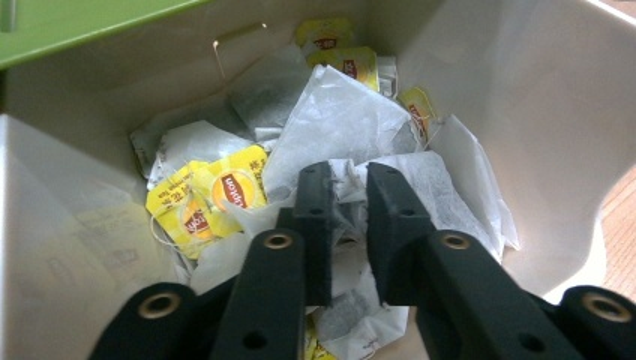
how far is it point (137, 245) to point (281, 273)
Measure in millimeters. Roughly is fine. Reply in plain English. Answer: Roughly 70 mm in a straight line.
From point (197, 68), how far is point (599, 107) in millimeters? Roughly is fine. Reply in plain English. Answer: About 139 mm.
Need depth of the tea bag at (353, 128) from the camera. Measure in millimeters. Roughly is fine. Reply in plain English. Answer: 111 mm from the camera.
